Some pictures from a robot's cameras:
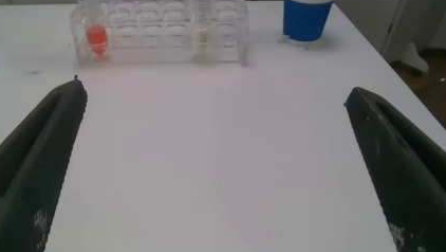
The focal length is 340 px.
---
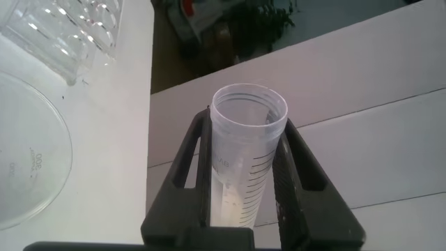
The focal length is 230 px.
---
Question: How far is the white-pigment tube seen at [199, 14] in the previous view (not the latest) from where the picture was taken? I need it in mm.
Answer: Roughly 450 mm from the viewpoint.

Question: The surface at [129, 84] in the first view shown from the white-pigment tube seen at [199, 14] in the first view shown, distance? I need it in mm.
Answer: roughly 132 mm

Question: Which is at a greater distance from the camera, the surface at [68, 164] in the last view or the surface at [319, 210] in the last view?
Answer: Farther: the surface at [68, 164] in the last view

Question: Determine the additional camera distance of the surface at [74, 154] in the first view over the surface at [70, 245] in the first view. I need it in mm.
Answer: Around 74 mm, I think.

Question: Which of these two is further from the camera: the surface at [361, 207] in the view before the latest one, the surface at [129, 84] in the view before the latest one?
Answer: The farther one is the surface at [129, 84] in the view before the latest one.

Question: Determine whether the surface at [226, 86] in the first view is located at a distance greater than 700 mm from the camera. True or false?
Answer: False.

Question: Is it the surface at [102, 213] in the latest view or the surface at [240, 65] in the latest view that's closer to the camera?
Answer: Closer: the surface at [102, 213] in the latest view

